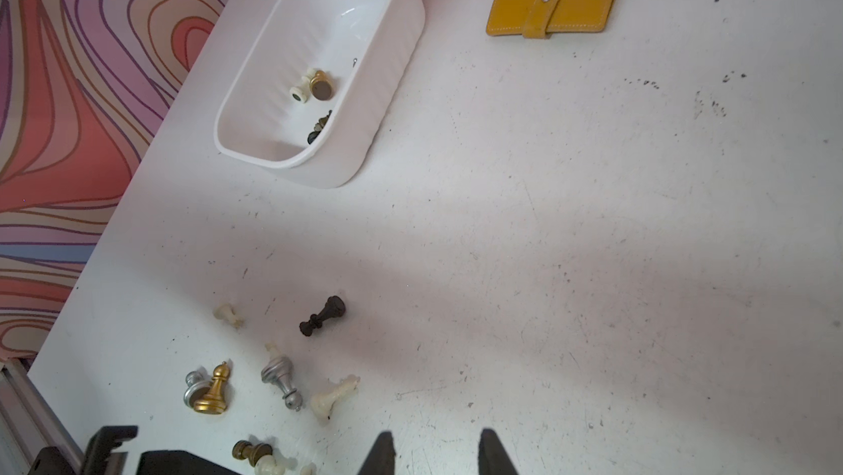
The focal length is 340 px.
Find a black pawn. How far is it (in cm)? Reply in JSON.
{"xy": [335, 309], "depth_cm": 28.6}
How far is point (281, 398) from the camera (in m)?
0.295
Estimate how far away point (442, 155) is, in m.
0.310
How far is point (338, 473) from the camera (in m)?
0.256
